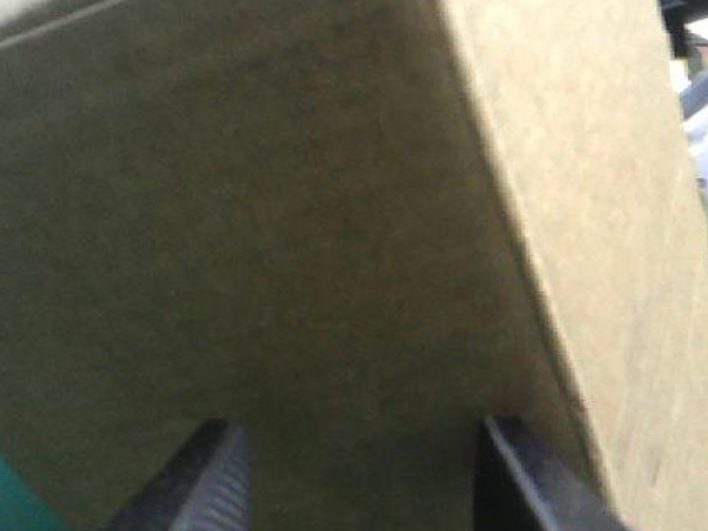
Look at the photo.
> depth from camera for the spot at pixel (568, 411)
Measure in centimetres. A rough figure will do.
11 cm
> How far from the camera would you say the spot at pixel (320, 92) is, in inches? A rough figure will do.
4 in
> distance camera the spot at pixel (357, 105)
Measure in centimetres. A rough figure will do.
10 cm
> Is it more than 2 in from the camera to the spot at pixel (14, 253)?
Yes
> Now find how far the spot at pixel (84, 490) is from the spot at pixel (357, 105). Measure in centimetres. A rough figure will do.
10 cm
